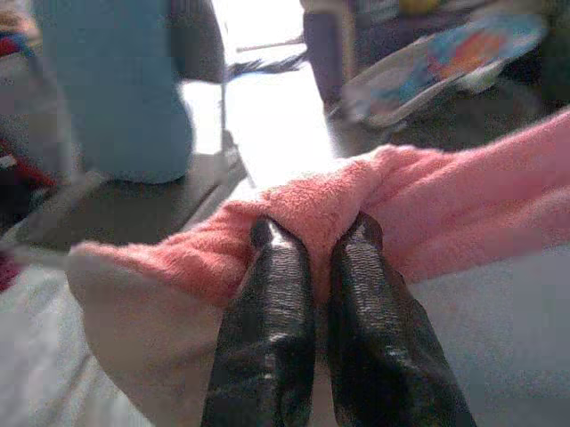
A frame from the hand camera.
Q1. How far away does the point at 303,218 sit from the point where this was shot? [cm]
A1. 8.5 cm

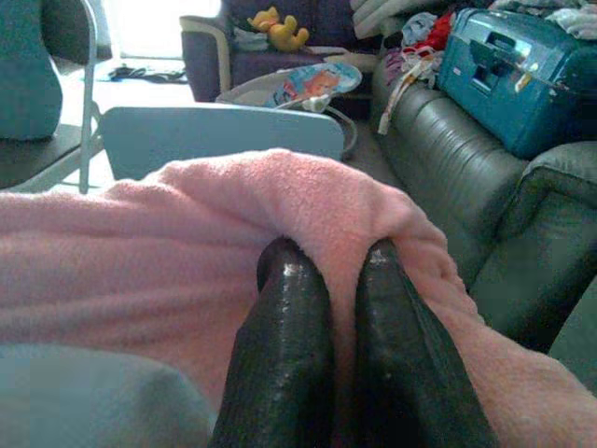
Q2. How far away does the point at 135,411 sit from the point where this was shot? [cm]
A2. 8.0 cm

